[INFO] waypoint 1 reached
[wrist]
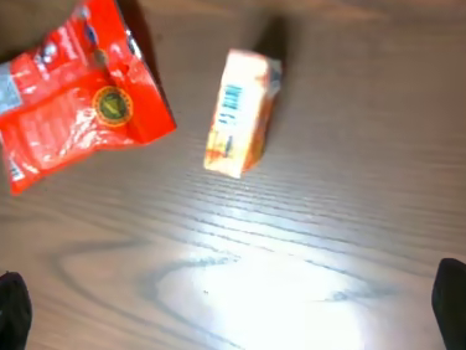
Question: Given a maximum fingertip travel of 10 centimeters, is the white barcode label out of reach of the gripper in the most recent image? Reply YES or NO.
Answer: YES

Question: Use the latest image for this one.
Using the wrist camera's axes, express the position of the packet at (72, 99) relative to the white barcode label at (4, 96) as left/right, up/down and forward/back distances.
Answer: right 6.1 centimeters / down 0.6 centimeters / back 2.1 centimeters

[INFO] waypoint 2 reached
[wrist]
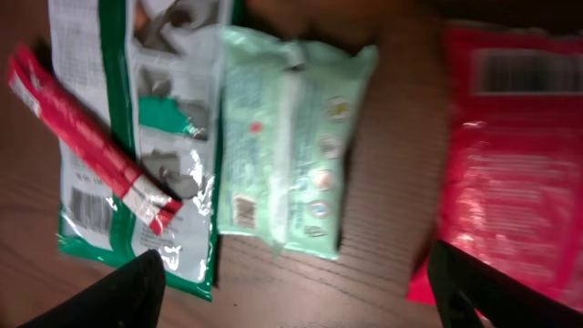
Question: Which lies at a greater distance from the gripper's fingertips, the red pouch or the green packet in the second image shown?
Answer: the red pouch

